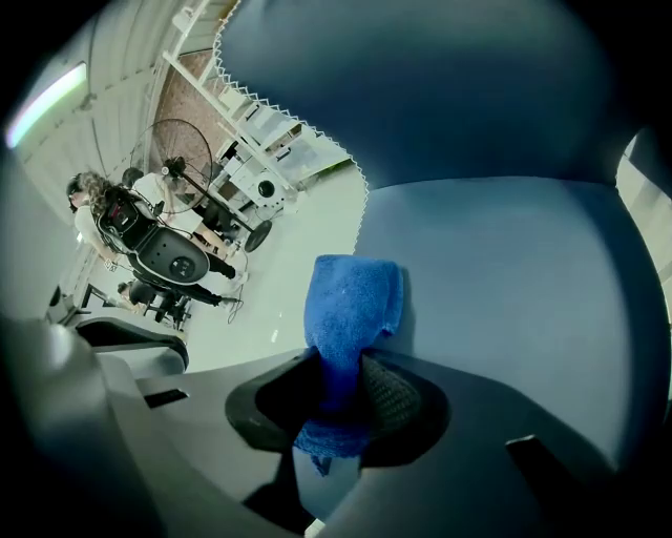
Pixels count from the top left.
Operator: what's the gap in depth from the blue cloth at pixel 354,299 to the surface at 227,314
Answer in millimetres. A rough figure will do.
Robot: My estimate is 1147mm.
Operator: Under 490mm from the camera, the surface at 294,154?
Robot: No
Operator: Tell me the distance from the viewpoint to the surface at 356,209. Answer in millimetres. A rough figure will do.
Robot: It's about 995mm away.
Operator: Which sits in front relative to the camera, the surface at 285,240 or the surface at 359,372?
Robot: The surface at 359,372.
